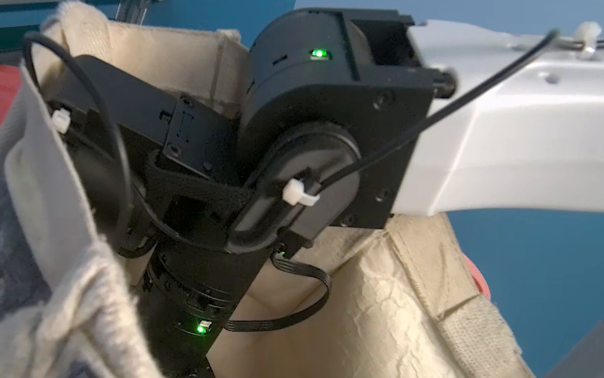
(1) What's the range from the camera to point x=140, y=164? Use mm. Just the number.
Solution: 155
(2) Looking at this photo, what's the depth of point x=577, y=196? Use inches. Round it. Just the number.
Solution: 7
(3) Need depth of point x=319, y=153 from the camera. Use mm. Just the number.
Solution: 153
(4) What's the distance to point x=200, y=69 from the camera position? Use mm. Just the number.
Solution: 203
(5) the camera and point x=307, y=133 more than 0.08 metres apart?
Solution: yes
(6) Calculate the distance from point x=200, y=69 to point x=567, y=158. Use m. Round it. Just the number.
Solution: 0.15
